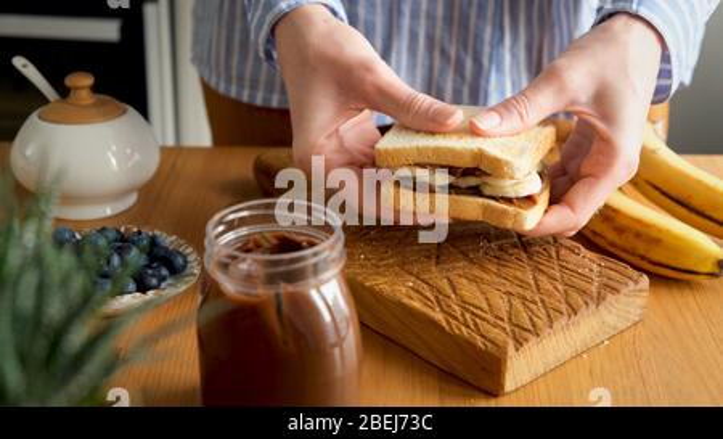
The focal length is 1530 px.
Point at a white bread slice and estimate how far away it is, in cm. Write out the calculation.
Pixel: (466, 148)
Endpoints: (375, 148), (550, 148)
Apparent size = 550 - 375 = 175 px
Real size: about 11.6 cm
Depth = focal length * real size / apparent size = 1530 * 11.6 / 175 = 101.4 cm
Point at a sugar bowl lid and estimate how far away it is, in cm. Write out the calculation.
Pixel: (82, 103)
Endpoints: (40, 110), (124, 105)
Apparent size = sqrt((124 - 40)^2 + (110 - 105)^2) = 84 px
Real size: about 6.1 cm
Depth = focal length * real size / apparent size = 1530 * 6.1 / 84 = 111.1 cm
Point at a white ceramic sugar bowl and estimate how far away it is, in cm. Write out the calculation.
Pixel: (85, 151)
Endpoints: (20, 131), (153, 172)
Apparent size = sqrt((153 - 20)^2 + (172 - 131)^2) = 139 px
Real size: about 10.1 cm
Depth = focal length * real size / apparent size = 1530 * 10.1 / 139 = 111.2 cm
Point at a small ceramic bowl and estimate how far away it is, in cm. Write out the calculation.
Pixel: (167, 287)
Endpoints: (103, 315), (193, 250)
Apparent size = sqrt((193 - 103)^2 + (315 - 250)^2) = 111 px
Real size: about 7.2 cm
Depth = focal length * real size / apparent size = 1530 * 7.2 / 111 = 99.2 cm
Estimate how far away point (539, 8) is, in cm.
120.8
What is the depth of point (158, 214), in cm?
112.7
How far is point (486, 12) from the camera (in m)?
1.204
